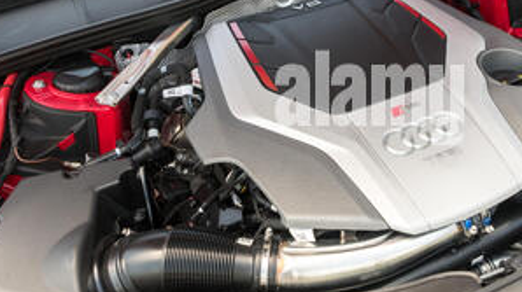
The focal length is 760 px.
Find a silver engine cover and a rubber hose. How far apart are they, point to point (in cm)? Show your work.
Silver engine cover: at (387, 133), depth ~ 118.9 cm
Rubber hose: at (174, 266), depth ~ 111.8 cm
Offset in the image plane ~ 37.2 cm
Depth offset = 118.9 - 111.8 = 7.1 cm
Distance = sqrt(offset in the image plane**2 + depth offset**2) = sqrt(37.2**2 + 7.1**2) = 37.9 cm
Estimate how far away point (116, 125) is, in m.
1.354
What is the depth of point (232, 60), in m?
1.319
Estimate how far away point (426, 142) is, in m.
1.179
